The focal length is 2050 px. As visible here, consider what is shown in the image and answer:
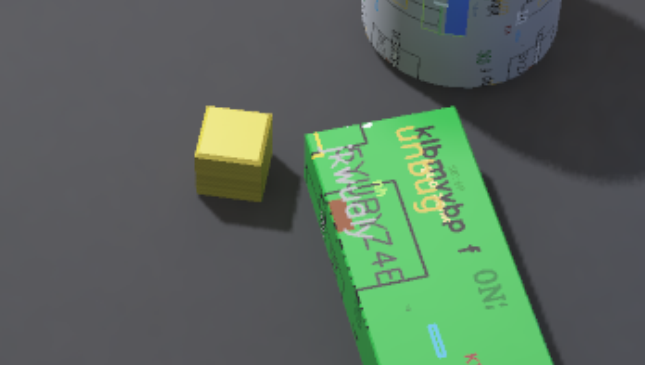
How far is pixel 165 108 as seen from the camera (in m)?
0.857

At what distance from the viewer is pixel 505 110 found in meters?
0.859

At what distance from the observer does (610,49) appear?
881mm

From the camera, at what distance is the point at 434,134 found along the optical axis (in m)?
0.813

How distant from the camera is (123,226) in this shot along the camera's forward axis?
2.688 feet
